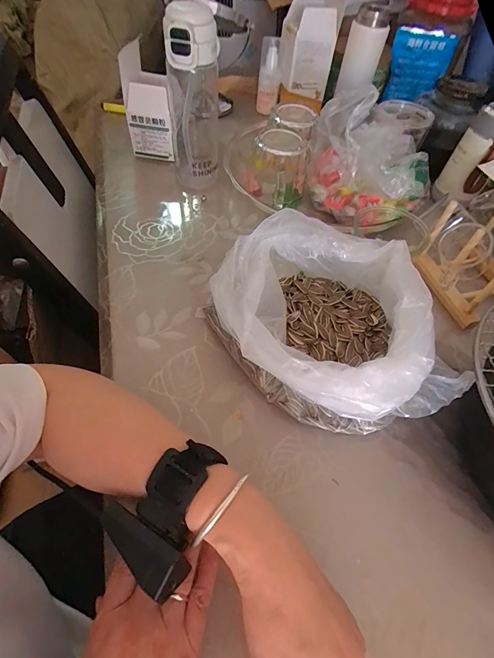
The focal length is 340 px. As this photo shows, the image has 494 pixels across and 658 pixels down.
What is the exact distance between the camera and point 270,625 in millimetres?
191

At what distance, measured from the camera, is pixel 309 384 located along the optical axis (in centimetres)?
28.2

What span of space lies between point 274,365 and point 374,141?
33.3cm

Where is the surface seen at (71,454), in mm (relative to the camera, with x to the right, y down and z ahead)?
(-151, 108, 293)

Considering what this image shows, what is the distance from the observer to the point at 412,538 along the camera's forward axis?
0.294m

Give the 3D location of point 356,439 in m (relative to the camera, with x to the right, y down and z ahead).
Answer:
(0.109, 0.110, 0.340)

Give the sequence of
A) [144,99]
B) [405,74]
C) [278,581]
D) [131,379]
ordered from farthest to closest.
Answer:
1. [405,74]
2. [144,99]
3. [131,379]
4. [278,581]

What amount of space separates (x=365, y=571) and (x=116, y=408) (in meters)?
0.249

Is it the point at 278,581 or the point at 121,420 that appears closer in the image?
the point at 278,581

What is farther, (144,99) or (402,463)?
(144,99)

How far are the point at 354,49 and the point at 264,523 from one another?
80.3cm

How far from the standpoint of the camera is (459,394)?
1.100 ft

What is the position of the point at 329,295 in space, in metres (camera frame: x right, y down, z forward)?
(0.098, -0.040, 0.409)

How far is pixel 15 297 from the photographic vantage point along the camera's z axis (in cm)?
67.6

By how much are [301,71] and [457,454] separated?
0.753 metres

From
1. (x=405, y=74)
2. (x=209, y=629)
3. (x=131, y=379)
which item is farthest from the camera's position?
(x=405, y=74)

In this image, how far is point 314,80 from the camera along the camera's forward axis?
2.355ft

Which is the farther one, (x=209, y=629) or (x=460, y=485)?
(x=460, y=485)

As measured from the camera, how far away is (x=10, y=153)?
42.5 centimetres

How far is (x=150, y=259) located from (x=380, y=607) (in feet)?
1.467

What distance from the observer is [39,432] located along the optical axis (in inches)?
10.90

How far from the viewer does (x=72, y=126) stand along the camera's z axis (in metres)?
0.937

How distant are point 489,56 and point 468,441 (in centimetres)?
86.1
